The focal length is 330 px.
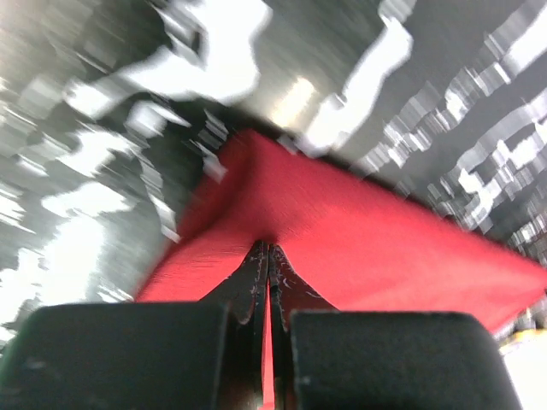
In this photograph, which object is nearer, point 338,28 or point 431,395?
point 431,395

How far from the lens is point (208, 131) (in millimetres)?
108

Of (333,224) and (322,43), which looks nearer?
(322,43)

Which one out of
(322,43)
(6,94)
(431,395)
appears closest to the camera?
(431,395)

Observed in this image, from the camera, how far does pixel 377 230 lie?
17.8cm

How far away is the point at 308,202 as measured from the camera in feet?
0.474

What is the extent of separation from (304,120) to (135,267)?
9.0cm

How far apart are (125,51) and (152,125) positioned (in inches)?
0.85

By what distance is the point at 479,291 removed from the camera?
11.13 inches

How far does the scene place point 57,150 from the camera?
9.4 cm

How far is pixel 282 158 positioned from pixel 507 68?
0.335 ft

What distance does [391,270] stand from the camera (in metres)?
0.213

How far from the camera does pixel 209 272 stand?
5.86 inches

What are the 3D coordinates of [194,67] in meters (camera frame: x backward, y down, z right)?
(-0.093, -0.039, -0.023)

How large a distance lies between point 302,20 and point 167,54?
3.9cm

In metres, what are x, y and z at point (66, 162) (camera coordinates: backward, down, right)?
(-0.098, -0.013, -0.062)

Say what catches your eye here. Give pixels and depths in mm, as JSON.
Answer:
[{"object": "napkin", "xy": [359, 222], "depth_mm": 167}]

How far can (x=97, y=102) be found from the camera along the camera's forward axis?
3.53 inches
